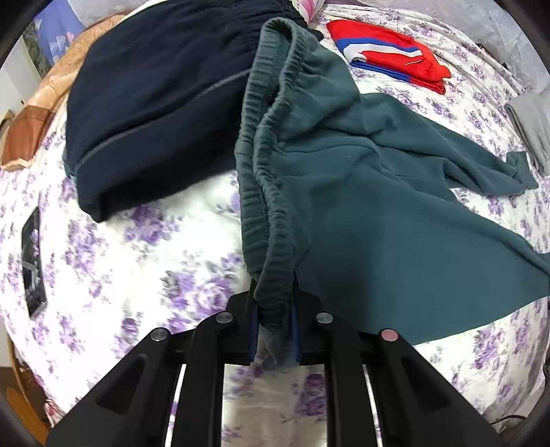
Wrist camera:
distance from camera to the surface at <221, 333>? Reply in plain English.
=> Maybe 6.8 centimetres.
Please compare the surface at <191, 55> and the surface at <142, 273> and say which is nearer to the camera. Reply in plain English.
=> That would be the surface at <191, 55>.
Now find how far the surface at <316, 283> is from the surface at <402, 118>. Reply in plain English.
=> I'd say 18.9 centimetres.
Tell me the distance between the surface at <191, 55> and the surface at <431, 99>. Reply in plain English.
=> 34.6 centimetres or so.
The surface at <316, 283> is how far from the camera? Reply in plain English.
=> It's about 13.3 centimetres away.
